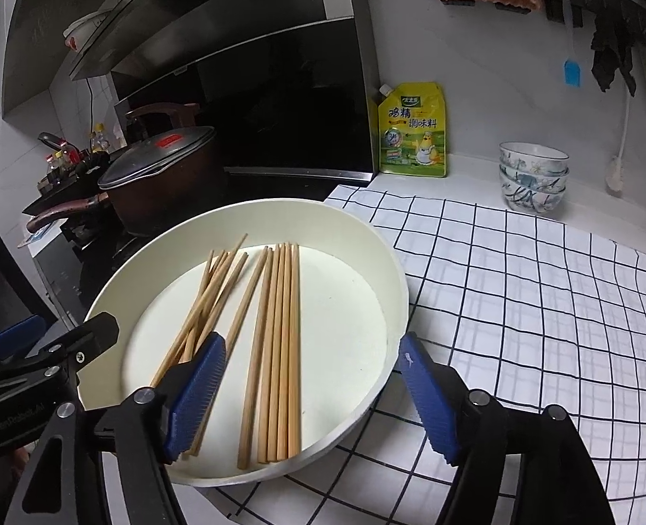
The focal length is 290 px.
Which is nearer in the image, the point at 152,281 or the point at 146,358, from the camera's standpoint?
the point at 146,358

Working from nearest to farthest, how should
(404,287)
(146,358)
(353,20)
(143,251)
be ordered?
(404,287) → (146,358) → (143,251) → (353,20)

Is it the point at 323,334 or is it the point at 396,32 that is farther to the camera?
the point at 396,32

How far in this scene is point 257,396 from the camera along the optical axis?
20.0 centimetres

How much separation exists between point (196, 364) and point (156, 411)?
0.03 meters

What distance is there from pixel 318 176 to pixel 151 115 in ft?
1.85

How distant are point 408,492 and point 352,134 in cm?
50.3

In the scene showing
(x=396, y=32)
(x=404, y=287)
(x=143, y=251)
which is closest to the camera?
(x=404, y=287)

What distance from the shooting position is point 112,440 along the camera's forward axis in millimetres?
57

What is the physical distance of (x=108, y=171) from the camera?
31.2 centimetres

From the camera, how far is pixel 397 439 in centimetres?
18.0

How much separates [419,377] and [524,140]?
50.5cm

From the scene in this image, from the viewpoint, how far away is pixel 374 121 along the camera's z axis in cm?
46.6

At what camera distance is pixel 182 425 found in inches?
2.70

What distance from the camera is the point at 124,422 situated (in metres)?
0.06

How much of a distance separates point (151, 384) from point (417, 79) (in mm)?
579

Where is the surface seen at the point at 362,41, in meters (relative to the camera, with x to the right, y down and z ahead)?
(0.066, -0.355, 0.367)

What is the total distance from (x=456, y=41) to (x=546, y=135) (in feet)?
0.72

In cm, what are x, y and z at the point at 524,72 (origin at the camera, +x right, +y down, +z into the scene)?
(33.4, -31.3, 31.6)

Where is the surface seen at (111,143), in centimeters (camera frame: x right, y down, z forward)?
(-79.0, -45.5, 81.8)

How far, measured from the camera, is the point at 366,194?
1.436 feet

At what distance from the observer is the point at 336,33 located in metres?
0.36

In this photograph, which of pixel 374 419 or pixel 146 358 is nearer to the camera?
pixel 374 419
